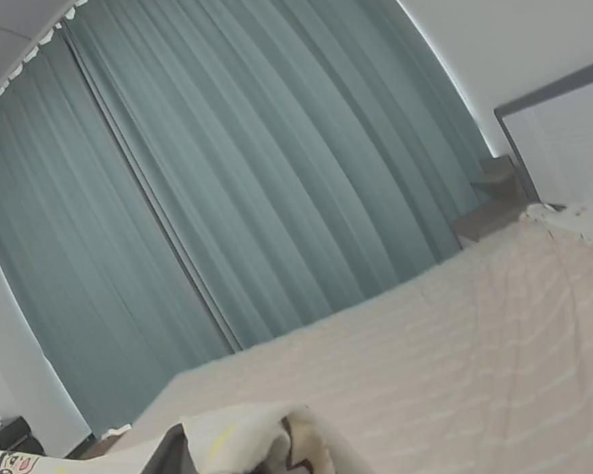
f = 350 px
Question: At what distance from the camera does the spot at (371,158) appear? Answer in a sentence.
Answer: Seen from the camera, the spot at (371,158) lies at a depth of 1.81 m.

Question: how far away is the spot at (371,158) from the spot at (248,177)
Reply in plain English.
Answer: Straight-line distance, the spot at (248,177) to the spot at (371,158): 0.65 m.

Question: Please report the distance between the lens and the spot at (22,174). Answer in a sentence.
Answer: The camera's distance to the spot at (22,174) comes out to 2.05 m.

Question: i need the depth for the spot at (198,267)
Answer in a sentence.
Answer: The spot at (198,267) appears at a camera distance of 1.99 m.

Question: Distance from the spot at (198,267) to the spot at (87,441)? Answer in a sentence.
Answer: The distance separating the spot at (87,441) and the spot at (198,267) is roughly 1.86 m.

